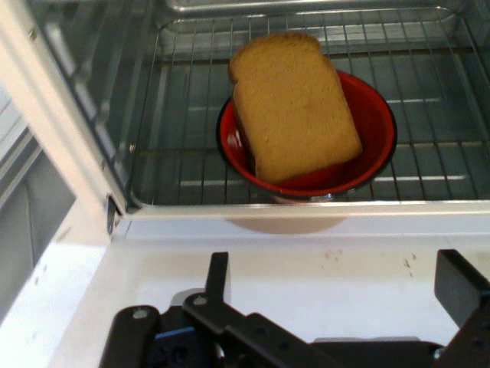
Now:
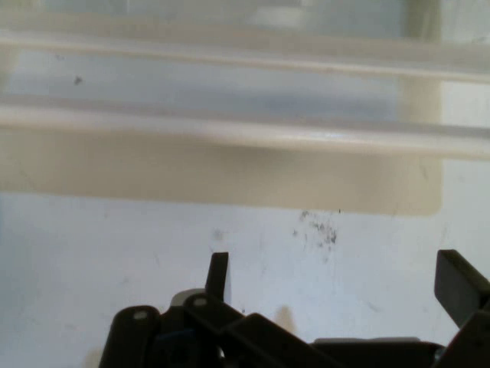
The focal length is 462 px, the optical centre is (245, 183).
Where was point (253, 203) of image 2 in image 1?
out of view
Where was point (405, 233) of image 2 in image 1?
out of view
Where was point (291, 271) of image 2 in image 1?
out of view
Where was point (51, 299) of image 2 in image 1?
out of view
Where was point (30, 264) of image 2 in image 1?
out of view
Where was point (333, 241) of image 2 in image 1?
out of view
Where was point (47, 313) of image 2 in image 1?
out of view
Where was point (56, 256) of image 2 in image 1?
out of view
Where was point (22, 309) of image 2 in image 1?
out of view
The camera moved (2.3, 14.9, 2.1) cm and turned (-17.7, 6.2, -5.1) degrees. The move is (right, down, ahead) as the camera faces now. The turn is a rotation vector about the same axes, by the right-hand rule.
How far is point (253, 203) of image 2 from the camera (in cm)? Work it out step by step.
In image 1: out of view, so can't triangulate
Depth by eye ~ 37.2 cm
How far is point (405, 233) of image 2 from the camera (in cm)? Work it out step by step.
In image 1: out of view, so can't triangulate
Depth by eye ~ 37.3 cm
